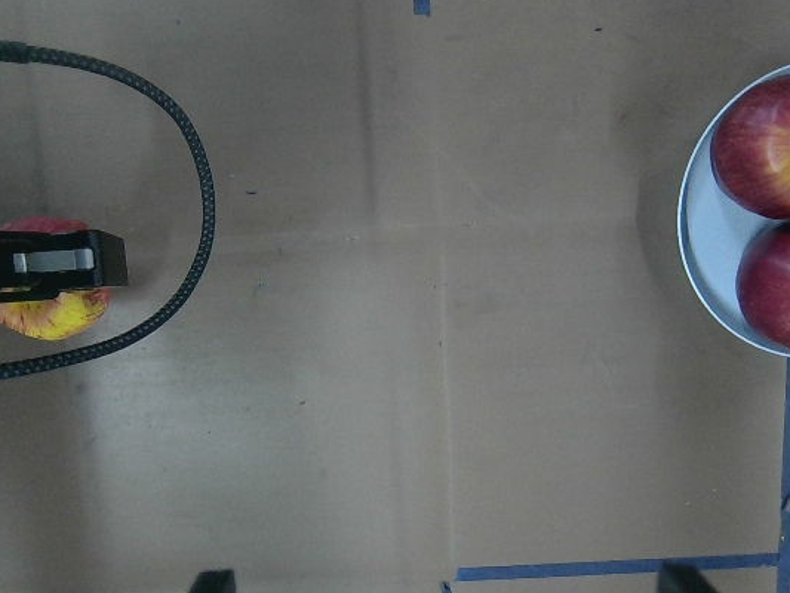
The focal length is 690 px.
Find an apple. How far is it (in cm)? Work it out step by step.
Position in the image: (789, 141)
Edges: (786, 76), (786, 218)
Size in the image = 218 - 76 = 142 px
Actual size ≈ 7.7 cm
Distance = focal length × actual size / size in the image = 690 × 7.7 / 142 = 37.4 cm
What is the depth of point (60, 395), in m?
0.462
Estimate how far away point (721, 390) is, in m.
0.458
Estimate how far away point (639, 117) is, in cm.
43.2
